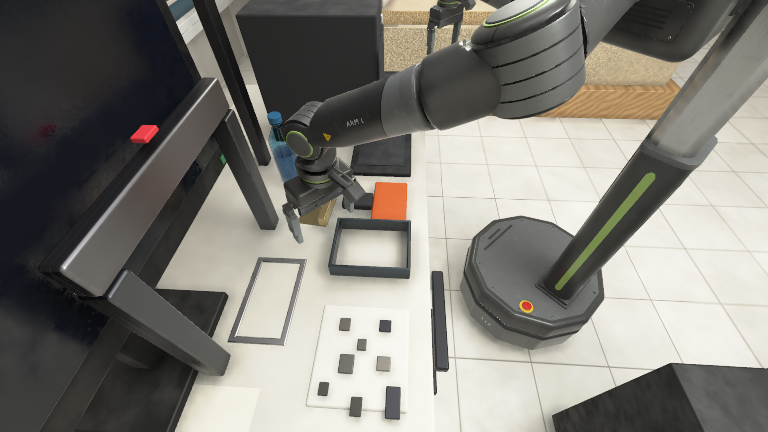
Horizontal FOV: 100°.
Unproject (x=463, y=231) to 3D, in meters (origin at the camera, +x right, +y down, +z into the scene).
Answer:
(0.424, 0.083, 1.717)

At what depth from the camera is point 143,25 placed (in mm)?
486

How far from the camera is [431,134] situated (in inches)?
89.50

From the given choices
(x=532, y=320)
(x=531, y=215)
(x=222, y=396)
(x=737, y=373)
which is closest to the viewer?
(x=222, y=396)

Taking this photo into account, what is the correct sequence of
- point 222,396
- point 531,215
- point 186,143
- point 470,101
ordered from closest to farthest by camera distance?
point 470,101 → point 186,143 → point 222,396 → point 531,215

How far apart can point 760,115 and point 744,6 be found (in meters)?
2.873

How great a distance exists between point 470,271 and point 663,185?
27.50 inches

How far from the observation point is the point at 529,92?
28.7 centimetres

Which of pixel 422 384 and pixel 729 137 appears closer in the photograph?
pixel 422 384

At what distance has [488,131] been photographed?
228.7 cm

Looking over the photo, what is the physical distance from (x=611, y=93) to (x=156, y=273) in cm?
274.0

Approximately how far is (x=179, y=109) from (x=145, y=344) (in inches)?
15.95

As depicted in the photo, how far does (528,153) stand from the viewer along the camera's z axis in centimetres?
212.5

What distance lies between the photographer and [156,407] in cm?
54.6

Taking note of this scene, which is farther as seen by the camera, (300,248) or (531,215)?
(531,215)

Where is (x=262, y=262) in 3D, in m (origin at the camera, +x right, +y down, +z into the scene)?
(-0.283, 0.108, 0.750)

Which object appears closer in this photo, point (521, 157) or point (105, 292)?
point (105, 292)

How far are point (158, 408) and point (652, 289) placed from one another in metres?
1.875

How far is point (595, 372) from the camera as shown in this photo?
1262mm

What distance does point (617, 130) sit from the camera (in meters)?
2.274

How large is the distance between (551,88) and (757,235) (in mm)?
2280

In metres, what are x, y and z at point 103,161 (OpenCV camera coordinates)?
(-0.375, -0.073, 0.430)

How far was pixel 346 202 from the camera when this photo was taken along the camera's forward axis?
0.648m
